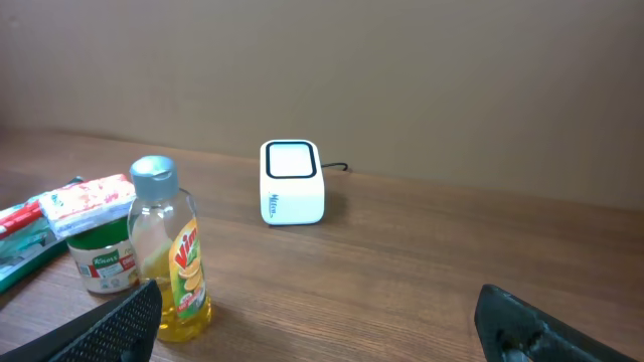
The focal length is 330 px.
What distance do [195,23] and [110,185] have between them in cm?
40.5

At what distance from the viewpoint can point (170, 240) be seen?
24.8 cm

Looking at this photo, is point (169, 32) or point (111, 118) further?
point (111, 118)

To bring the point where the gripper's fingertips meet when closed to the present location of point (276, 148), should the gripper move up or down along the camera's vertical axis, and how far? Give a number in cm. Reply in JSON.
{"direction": "up", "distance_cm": 8.4}

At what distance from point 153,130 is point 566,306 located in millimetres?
776

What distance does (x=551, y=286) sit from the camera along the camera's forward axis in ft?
1.207

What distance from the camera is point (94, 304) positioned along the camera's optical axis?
0.322m

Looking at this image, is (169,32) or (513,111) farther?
(169,32)

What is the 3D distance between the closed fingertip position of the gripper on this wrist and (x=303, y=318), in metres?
0.244

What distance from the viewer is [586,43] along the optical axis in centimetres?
45.6

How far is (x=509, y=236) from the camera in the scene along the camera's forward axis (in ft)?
1.490

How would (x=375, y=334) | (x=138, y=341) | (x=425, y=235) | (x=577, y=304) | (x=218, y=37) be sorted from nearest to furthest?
(x=138, y=341) → (x=375, y=334) → (x=577, y=304) → (x=425, y=235) → (x=218, y=37)

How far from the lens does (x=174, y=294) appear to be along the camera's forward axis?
0.265 m

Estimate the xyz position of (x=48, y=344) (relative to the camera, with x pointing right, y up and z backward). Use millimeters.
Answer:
(-50, -30, -60)

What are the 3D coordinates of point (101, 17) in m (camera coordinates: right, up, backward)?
(-0.431, 0.322, -0.640)

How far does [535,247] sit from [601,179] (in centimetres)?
21.7

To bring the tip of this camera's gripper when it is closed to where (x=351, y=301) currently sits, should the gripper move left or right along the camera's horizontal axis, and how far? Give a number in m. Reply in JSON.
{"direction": "right", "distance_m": 0.034}

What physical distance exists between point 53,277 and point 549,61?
0.702m

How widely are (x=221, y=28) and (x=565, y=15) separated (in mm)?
536

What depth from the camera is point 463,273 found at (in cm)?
38.4

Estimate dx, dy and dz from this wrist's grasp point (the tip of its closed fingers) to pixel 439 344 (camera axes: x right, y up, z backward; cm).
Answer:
(11.0, -11.5, -20.0)

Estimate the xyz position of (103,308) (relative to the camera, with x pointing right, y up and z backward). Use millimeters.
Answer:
(-50, -29, -74)

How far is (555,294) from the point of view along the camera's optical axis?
35.7 centimetres

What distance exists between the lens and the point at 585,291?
36.2 centimetres

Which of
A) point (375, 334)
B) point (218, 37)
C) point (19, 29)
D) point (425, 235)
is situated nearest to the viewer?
point (375, 334)

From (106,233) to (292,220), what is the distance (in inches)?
8.82
